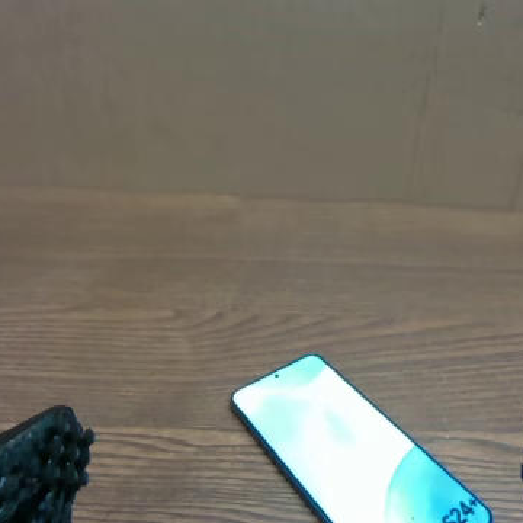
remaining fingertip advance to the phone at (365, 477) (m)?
0.114 m
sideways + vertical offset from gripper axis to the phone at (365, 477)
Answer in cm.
right: 3.1 cm; down: 15.2 cm
